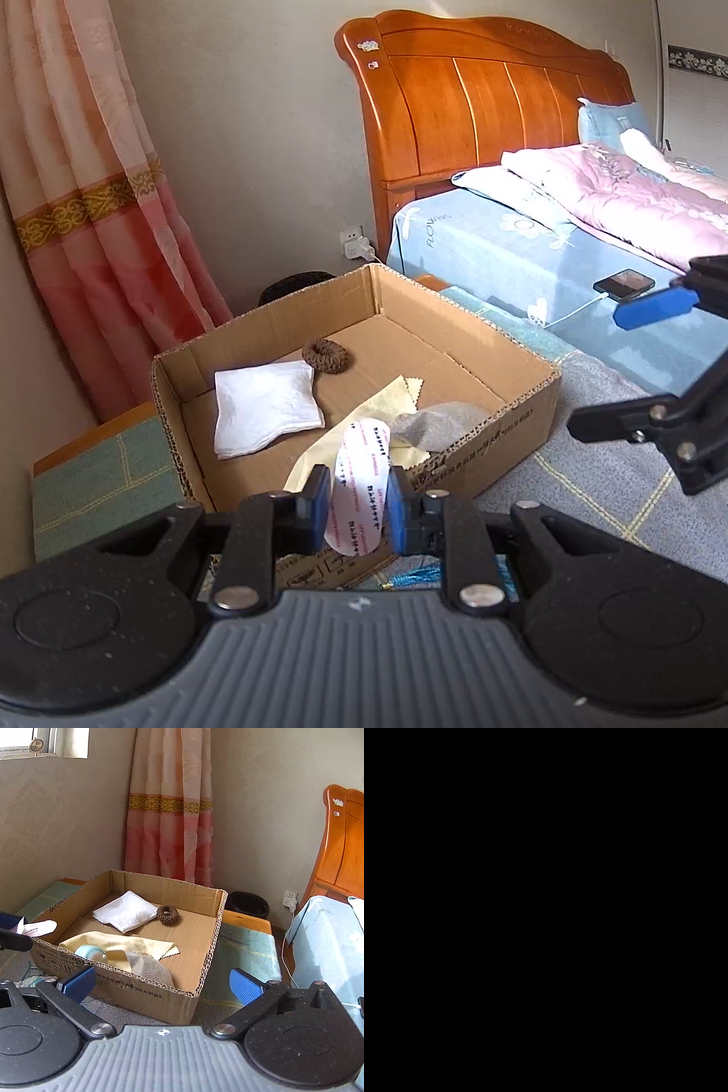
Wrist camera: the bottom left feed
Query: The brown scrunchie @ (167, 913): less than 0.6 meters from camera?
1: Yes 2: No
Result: 1
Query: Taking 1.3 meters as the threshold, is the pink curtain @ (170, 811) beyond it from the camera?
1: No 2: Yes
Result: 1
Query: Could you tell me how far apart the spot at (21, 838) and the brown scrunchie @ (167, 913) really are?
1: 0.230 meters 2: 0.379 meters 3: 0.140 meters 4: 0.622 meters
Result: 2
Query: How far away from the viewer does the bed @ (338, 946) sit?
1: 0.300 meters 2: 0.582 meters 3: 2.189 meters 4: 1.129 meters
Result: 2
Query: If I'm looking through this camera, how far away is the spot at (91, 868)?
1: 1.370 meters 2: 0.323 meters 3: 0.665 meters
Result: 3
